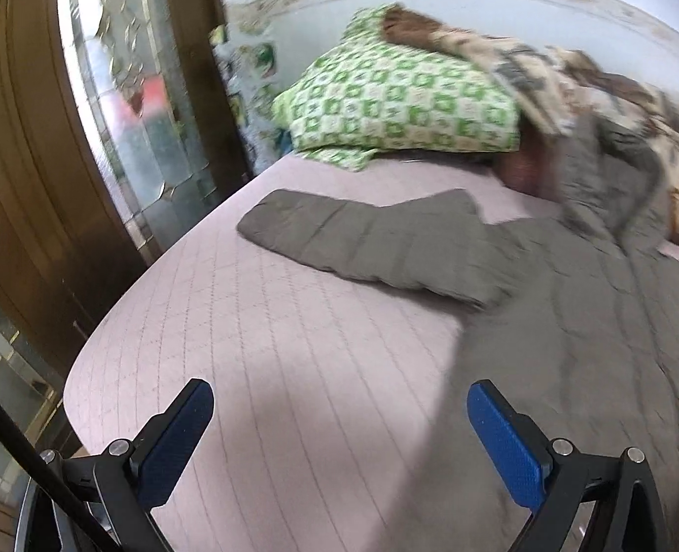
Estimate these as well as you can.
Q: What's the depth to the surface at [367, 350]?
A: About 28cm
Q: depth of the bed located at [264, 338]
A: About 31cm
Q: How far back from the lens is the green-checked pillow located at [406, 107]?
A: About 50cm
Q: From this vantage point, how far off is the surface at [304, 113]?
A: About 62cm
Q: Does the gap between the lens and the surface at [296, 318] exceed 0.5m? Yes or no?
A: No
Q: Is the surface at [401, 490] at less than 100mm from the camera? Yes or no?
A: No
